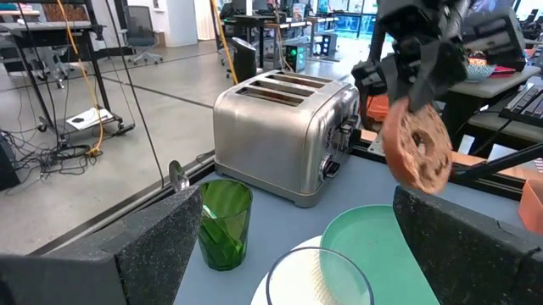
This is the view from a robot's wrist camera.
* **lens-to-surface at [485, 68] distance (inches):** 33
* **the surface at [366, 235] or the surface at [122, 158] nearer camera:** surface at [366, 235]
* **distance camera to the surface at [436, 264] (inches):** 3
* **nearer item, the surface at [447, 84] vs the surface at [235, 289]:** surface at [447, 84]
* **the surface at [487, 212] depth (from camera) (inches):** 22
